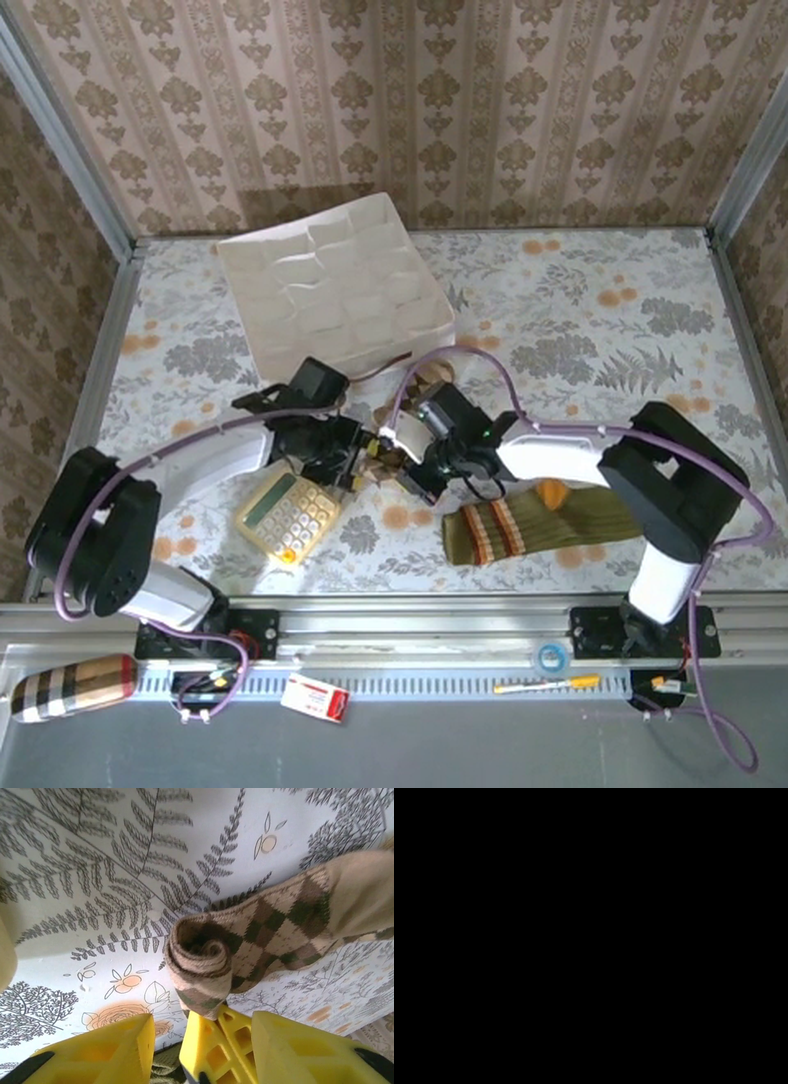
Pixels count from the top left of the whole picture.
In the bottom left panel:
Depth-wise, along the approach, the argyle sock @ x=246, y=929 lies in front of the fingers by 4.1 centimeters.
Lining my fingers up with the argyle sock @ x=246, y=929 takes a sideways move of 2.2 centimeters to the right.
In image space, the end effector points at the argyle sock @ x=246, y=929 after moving up.
